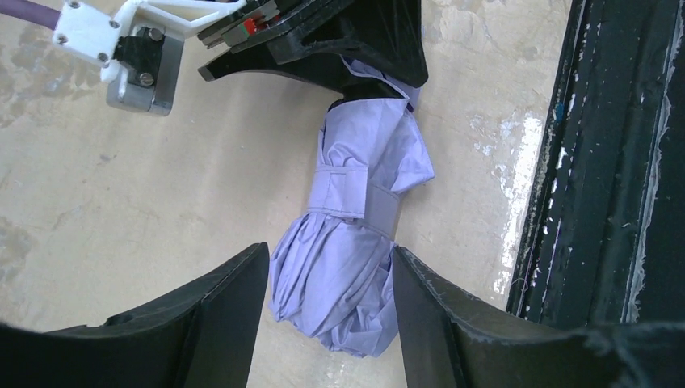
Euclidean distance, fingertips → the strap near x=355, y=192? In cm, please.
7.4
